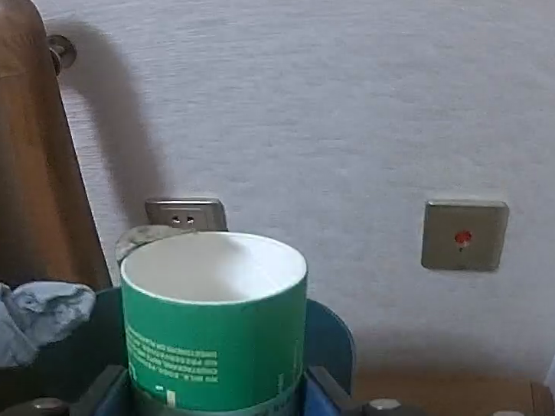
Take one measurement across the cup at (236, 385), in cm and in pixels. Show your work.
True span ~ 3.4 cm
Opposite edges: (132, 385), (299, 385)
Apparent span = 299 - 132 = 167 px
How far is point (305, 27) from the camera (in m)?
0.425
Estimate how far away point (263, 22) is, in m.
0.431
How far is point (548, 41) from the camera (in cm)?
36.6
